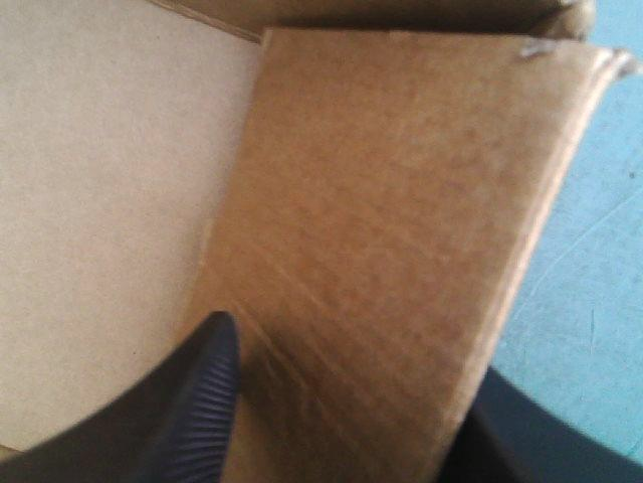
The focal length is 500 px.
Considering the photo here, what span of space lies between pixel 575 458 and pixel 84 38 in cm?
17.5

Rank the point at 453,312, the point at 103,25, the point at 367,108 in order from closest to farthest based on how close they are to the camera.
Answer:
the point at 453,312 → the point at 367,108 → the point at 103,25

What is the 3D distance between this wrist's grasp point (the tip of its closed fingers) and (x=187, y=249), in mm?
77

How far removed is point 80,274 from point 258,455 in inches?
3.92

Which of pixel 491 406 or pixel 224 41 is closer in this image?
pixel 491 406

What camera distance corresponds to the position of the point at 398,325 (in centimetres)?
8.7

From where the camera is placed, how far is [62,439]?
6.8cm

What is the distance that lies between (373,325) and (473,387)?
2.2cm

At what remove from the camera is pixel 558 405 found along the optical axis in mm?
189

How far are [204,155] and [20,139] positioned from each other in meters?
0.062

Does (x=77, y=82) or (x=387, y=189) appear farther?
(x=77, y=82)

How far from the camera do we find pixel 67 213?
175mm

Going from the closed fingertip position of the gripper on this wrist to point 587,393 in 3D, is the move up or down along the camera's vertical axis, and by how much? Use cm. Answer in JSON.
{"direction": "down", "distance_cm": 3.4}

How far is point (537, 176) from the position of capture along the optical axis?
6.9 cm

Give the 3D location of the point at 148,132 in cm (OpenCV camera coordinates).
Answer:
(-5.9, -2.9, 17.1)

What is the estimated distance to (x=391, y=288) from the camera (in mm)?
89

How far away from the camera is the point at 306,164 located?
119mm

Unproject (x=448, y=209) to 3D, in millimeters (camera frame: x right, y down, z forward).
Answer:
(21, -1, 81)

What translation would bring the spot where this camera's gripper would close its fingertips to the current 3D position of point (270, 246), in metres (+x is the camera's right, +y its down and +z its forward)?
(-0.014, -0.025, 0.006)

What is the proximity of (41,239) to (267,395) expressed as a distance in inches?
4.29

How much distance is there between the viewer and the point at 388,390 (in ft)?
0.284

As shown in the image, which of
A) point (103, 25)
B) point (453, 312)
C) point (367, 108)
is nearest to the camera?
point (453, 312)

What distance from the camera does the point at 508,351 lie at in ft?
0.610

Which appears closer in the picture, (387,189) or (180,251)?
(387,189)

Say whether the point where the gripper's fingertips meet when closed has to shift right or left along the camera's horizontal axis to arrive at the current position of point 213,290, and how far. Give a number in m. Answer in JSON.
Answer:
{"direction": "left", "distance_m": 0.034}

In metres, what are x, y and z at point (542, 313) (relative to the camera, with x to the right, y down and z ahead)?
(0.081, 0.035, 0.184)
